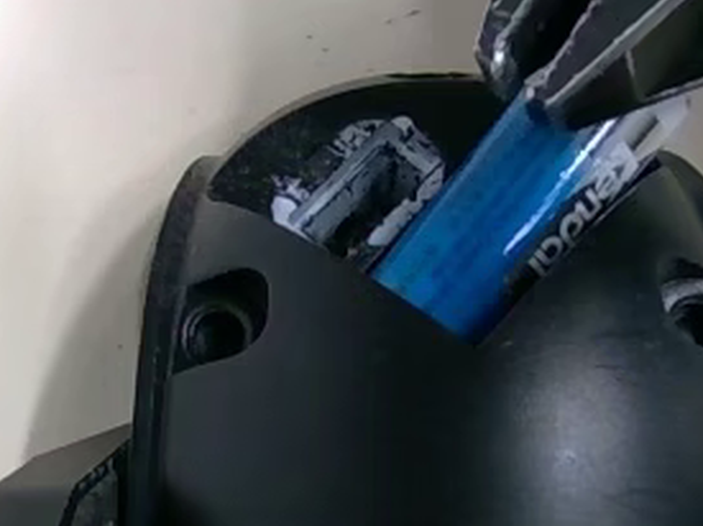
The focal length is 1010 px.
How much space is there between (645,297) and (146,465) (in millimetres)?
45

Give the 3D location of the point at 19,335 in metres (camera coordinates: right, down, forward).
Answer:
(-0.034, 0.008, 0.103)

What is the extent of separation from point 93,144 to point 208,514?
5.0 cm

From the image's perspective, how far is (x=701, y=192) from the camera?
9.4 centimetres

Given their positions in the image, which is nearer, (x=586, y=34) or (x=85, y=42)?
(x=586, y=34)

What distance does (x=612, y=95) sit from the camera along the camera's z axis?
0.089 metres

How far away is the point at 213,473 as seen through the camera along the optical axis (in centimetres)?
8.1

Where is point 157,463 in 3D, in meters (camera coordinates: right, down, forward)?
(-0.016, 0.017, 0.083)

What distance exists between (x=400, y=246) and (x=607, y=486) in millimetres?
27

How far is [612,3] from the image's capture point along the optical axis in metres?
0.082

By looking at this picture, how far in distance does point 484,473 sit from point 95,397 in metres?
0.042

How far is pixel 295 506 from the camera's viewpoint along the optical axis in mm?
80

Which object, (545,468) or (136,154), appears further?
(136,154)

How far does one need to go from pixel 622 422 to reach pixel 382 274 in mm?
24

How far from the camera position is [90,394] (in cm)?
10.1

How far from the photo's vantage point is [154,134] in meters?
0.113

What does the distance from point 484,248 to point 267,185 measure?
0.021 m

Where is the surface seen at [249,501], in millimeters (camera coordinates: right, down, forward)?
(-8, 19, 80)

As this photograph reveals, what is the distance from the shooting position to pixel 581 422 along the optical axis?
0.273ft

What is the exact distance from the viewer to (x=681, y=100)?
93 millimetres
